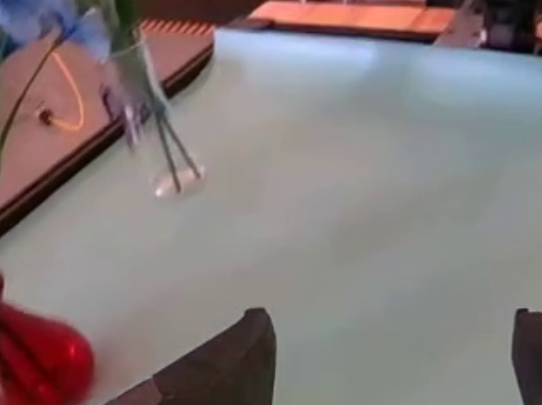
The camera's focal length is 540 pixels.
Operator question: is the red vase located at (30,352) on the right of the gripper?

no

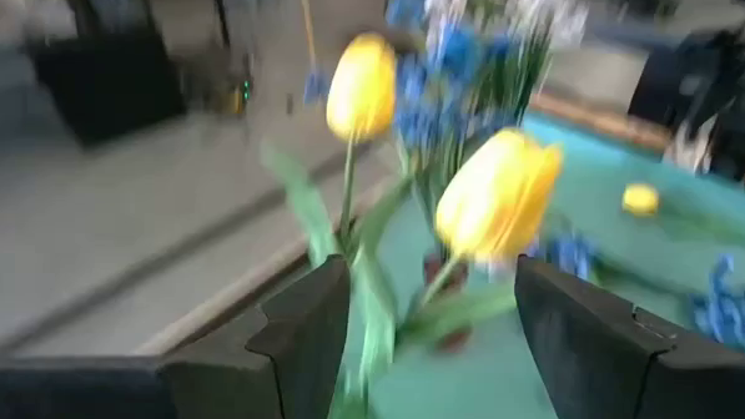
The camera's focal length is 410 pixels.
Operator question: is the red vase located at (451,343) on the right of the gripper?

yes

